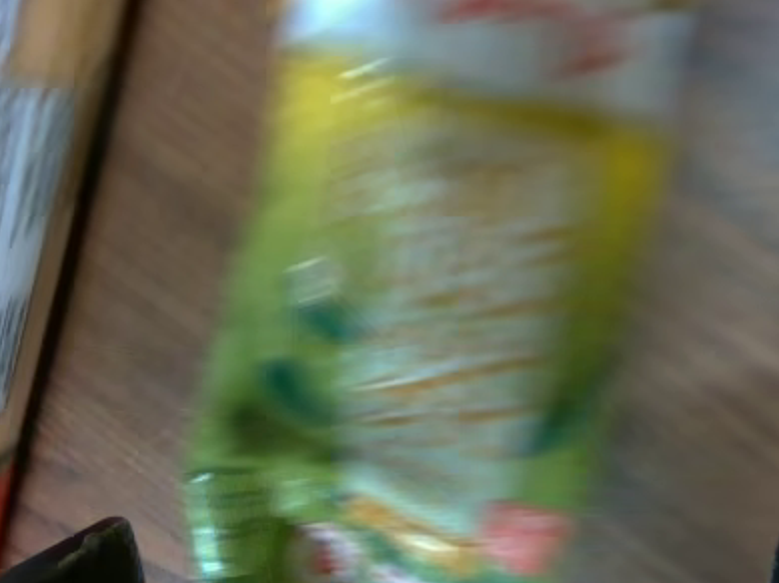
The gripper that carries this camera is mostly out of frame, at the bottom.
Question: How far are the fingers' ends from the packet @ [399, 437] in inches?
Answer: 0.9

